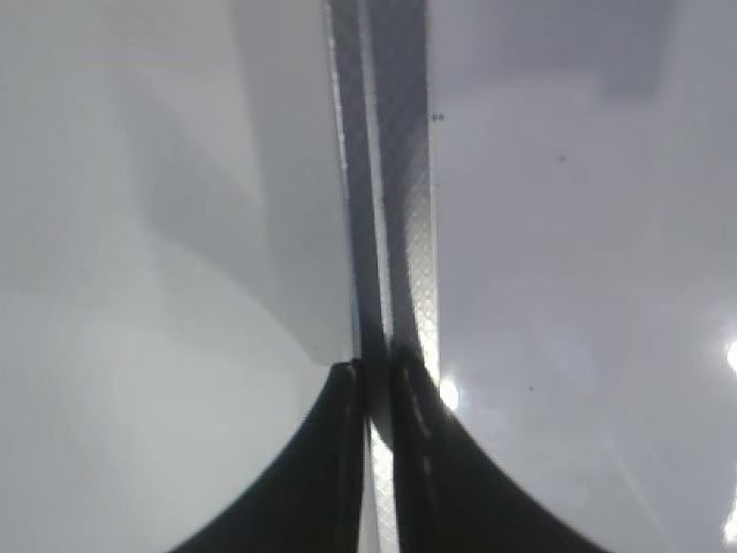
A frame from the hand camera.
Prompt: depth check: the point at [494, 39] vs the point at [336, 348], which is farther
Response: The point at [336, 348].

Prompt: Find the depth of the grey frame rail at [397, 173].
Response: 10.4 cm.

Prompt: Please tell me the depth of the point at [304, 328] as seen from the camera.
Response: 12.1 cm.

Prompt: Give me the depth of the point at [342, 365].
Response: 11.6 cm.

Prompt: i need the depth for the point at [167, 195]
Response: 10.5 cm.

